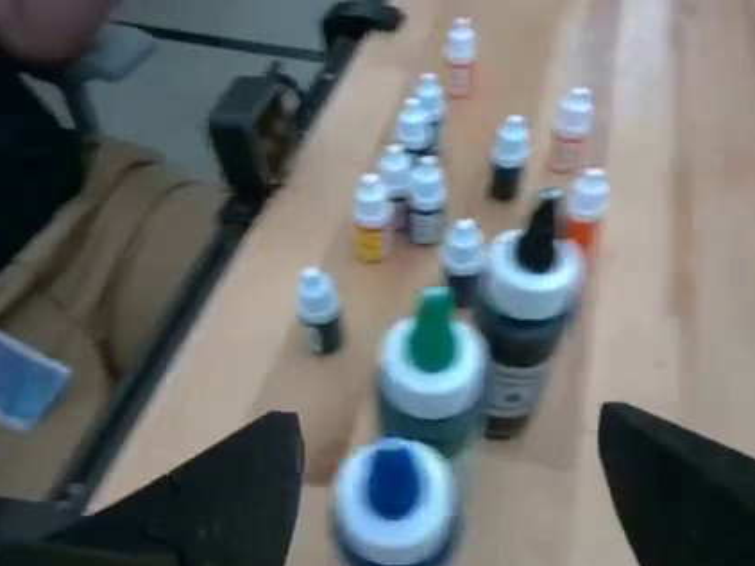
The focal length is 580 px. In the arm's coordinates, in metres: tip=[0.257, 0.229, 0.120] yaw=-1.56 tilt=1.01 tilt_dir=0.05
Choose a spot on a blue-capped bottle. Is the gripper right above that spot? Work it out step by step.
Blue-capped bottle: at (398, 525)
Spot straight below the gripper: (453, 502)
Offset right in the image ≈ -0.013 m
Offset up in the image ≈ -0.006 m
Image right, in the arm's axes = (cos(yaw), sin(yaw)) = (cos(-1.56), sin(-1.56)) = (0.011, -1.000)
Image up, in the arm's axes = (-sin(yaw), cos(yaw)) = (1.000, 0.011)
Move = offset right · image right + offset up · image up = -0.013 · (0.011, -1.000) + (-0.006) · (1.000, 0.011) = (-0.006, 0.013) m
New position = tip + move = (0.257, 0.229) + (-0.006, 0.013) = (0.251, 0.242) m
Distance to move = √((-0.006)² + 0.013²) = 0.014 m
Lined up (within 0.02 m)? 0.014 < 0.02, so yes
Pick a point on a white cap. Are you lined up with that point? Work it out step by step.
White cap: at (512, 142)
Spot straight below the gripper: (453, 502)
Offset right in the image ≈ 0.042 m
Offset up in the image ≈ 0.208 m
Image right, in the arm's axes = (cos(yaw), sin(yaw)) = (cos(-1.56), sin(-1.56)) = (0.011, -1.000)
Image up, in the arm's axes = (-sin(yaw), cos(yaw)) = (1.000, 0.011)
Move = offset right · image right + offset up · image up = 0.042 · (0.011, -1.000) + 0.208 · (1.000, 0.011) = (0.208, -0.040) m
New position = tip + move = (0.257, 0.229) + (0.208, -0.040) = (0.465, 0.189) m
Distance to move = √(0.208² + (-0.040)²) = 0.212 m
Lined up (within 0.02 m)? 0.212 ≥ 0.02, so no
